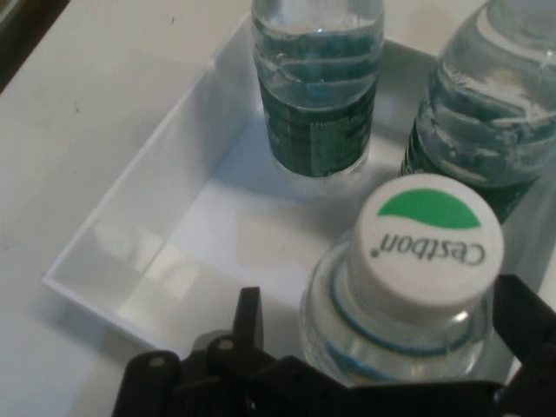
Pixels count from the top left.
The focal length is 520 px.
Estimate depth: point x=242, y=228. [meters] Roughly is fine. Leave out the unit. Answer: 0.32
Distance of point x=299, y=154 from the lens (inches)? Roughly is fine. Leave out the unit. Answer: 11
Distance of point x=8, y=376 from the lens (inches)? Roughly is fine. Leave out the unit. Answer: 12
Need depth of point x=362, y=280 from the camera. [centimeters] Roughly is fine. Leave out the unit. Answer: 12
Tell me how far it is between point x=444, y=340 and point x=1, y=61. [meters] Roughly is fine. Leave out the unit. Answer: 0.60
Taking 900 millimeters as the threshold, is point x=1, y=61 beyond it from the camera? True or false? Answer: False.
